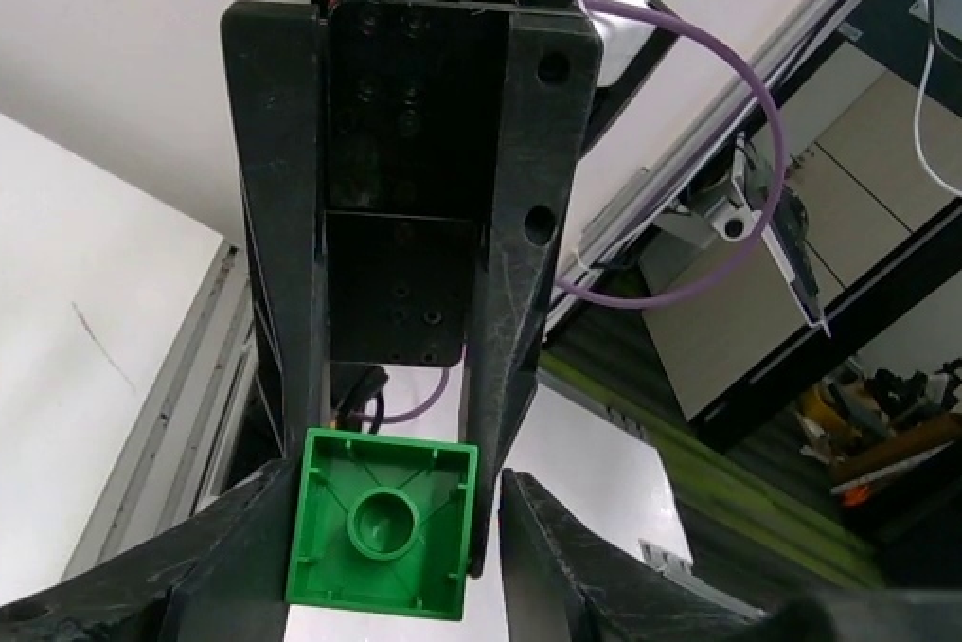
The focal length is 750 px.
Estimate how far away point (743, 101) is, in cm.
71.3
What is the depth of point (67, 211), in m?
0.683
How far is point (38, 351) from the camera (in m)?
0.559
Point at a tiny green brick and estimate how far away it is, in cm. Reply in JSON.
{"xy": [385, 504], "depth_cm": 13.9}
